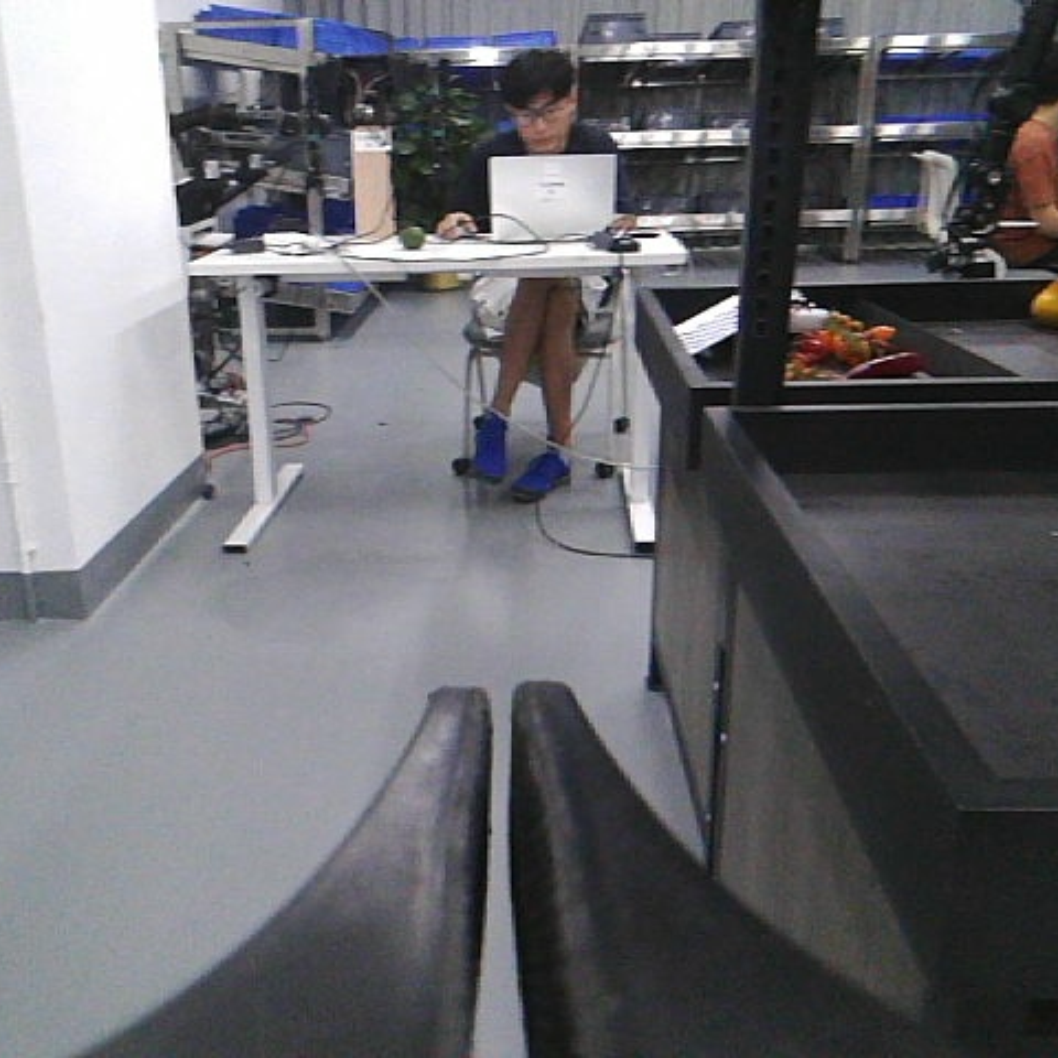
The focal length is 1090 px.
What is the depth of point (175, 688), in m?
2.18
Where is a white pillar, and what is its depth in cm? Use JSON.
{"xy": [56, 289], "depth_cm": 239.3}
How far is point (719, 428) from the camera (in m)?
1.12
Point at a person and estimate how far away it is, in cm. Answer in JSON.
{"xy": [538, 133], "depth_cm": 319.8}
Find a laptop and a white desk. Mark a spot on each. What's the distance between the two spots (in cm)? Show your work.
Laptop: pixel (554, 197), depth ≈ 283.3 cm
White desk: pixel (430, 252), depth ≈ 273.5 cm
Gap across the image ≈ 35.6 cm
Depth gap = 283.3 − 273.5 = 9.8 cm
Total distance = √(gap across the image² + depth gap²) = √(35.6² + 9.8²) = 36.9 cm
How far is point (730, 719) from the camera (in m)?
1.30
